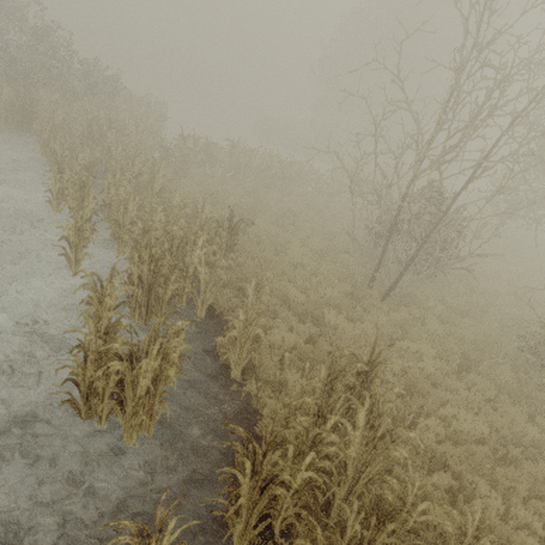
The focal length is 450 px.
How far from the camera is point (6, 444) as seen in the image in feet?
18.5

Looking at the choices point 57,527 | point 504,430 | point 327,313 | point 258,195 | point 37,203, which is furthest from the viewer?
point 258,195

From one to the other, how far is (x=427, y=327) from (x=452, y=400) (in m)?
3.74

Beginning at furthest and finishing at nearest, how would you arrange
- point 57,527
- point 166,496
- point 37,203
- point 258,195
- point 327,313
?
point 258,195
point 37,203
point 327,313
point 166,496
point 57,527

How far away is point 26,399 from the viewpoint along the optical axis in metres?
6.43

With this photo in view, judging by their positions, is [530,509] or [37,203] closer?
[530,509]

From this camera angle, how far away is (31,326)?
8071 mm

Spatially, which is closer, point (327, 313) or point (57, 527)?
point (57, 527)

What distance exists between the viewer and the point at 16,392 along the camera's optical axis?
21.4ft

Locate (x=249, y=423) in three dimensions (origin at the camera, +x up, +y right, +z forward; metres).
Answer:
(-2.40, -0.36, 7.06)

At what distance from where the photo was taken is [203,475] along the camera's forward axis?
5915mm

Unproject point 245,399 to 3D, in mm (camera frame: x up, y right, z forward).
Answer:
(-2168, -459, 7582)

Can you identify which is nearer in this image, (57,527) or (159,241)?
(57,527)

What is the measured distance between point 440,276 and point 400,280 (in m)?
3.07

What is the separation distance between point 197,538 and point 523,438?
6.39 m

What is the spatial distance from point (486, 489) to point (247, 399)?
3920 mm

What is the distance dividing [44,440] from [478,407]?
7.78 metres

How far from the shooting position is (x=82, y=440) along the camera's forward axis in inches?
236

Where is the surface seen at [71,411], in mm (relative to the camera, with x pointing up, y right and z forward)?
(-2022, -2916, 6407)

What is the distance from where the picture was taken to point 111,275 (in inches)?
291

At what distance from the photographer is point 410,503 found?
5.02m
